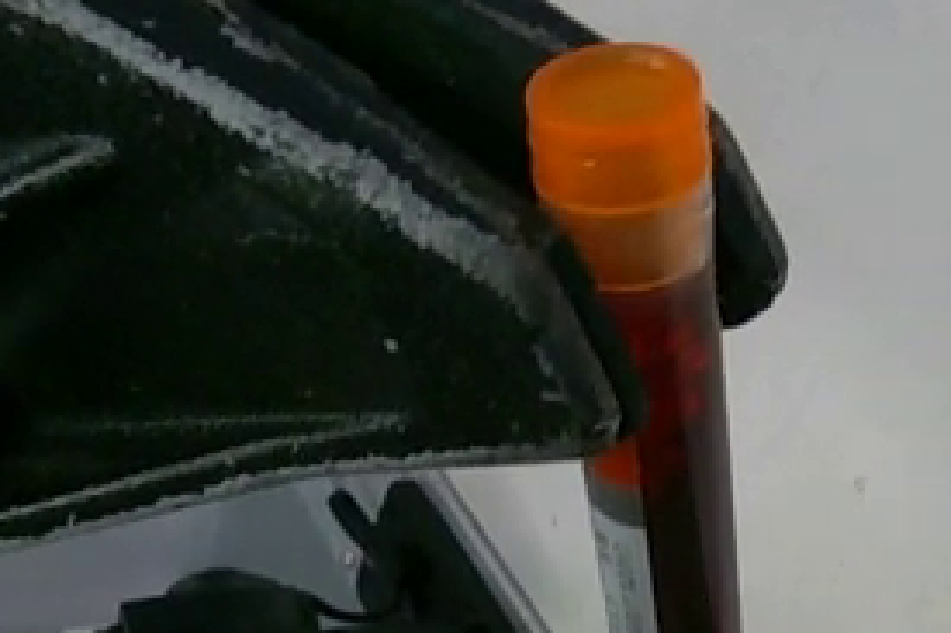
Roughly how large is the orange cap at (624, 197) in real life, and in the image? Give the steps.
Actual size ≈ 1.3 cm
Opposite edges: (613, 47), (631, 284)
Size in the image = √((631 − 613)² + (284 − 47)²) = 238 px
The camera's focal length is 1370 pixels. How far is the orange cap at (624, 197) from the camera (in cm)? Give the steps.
Distance from the camera = focal length × actual size ÷ size in the image = 1370 × 1.3 ÷ 238 = 7.5 cm
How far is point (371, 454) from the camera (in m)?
0.091
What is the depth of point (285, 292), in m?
0.085
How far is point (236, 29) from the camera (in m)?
0.078
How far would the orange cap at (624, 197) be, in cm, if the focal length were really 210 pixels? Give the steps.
Distance from the camera = focal length × actual size ÷ size in the image = 210 × 1.3 ÷ 238 = 1.1 cm
